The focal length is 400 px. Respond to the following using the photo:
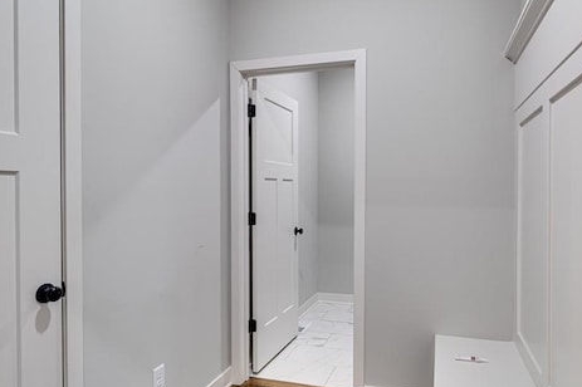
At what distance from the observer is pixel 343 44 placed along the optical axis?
240 centimetres

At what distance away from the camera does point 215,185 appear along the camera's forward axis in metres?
2.49

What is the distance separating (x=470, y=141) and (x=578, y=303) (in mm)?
1239

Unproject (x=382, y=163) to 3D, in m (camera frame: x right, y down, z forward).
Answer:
(0.54, -0.17, 2.32)

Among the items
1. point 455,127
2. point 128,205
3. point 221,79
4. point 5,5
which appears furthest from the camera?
point 221,79

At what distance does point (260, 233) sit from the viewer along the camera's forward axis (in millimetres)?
2811

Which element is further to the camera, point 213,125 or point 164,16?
point 213,125

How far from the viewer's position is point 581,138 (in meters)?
1.08

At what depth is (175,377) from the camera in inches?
83.8

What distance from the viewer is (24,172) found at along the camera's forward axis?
139cm

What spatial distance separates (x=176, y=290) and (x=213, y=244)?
40 cm

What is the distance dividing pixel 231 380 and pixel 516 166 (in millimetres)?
2167

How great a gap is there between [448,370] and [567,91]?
1.31m

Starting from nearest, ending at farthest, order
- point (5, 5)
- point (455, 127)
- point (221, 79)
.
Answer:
1. point (5, 5)
2. point (455, 127)
3. point (221, 79)

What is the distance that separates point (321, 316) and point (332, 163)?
165 cm

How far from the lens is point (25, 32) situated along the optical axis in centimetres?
139

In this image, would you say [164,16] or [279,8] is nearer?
[164,16]

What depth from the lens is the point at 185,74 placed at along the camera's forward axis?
223 cm

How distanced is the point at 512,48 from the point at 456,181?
73 cm

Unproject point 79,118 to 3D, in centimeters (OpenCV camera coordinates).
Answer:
(-80, -28, 159)

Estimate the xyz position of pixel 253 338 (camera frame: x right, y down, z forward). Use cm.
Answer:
(-25, 100, 275)

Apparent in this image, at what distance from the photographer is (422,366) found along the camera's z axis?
2.24 m

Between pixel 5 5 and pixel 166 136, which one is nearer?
pixel 5 5
